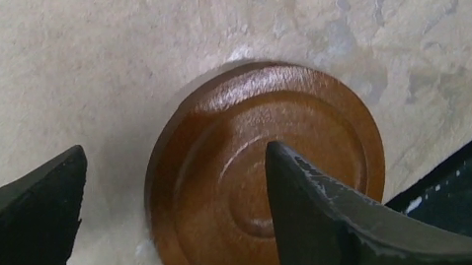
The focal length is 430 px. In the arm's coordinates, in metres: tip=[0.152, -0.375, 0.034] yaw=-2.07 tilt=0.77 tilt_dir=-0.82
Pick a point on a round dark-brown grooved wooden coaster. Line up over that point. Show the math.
Round dark-brown grooved wooden coaster: at (272, 101)
Spot straight below the gripper: (167, 138)
Offset right in the image ≈ 0.043 m
Offset up in the image ≈ 0.013 m
Image right, in the arm's axes = (cos(yaw), sin(yaw)) = (cos(-2.07), sin(-2.07)) = (-0.479, -0.878)
Image up, in the arm's axes = (-sin(yaw), cos(yaw)) = (0.878, -0.479)
Move = offset right × image right + offset up × image up = 0.043 × (-0.479, -0.878) + 0.013 × (0.878, -0.479) = (-0.009, -0.044) m
Target = tip + move = (0.152, -0.375) + (-0.009, -0.044) = (0.143, -0.419) m
Length of the move = √((-0.009)² + (-0.044)²) = 0.045 m
Already lined up (within 0.02 m)? 0.045 ≥ 0.02, so no
